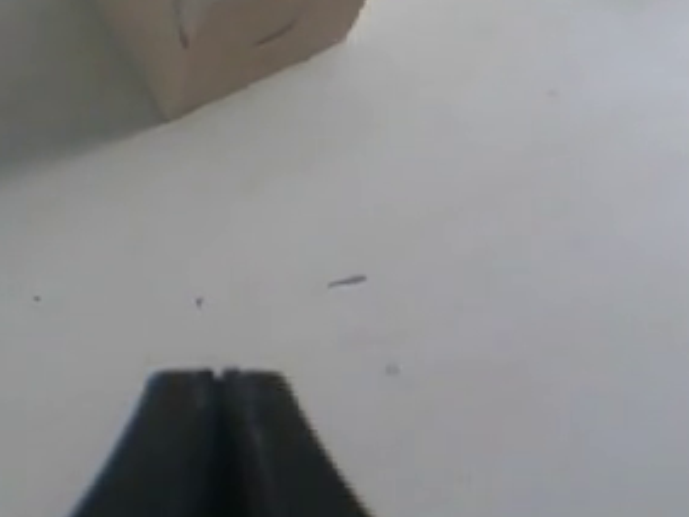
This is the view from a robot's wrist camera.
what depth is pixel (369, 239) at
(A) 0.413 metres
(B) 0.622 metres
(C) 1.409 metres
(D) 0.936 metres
A
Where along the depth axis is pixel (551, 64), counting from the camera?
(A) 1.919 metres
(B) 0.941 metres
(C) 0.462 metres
C
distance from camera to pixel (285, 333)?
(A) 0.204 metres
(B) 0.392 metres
B
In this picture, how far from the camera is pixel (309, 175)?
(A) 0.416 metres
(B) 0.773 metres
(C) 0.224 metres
A
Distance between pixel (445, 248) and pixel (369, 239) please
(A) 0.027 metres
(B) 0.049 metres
A
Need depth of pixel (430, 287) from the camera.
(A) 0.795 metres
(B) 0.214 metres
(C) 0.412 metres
C
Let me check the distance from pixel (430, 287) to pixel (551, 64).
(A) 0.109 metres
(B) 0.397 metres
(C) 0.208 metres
A
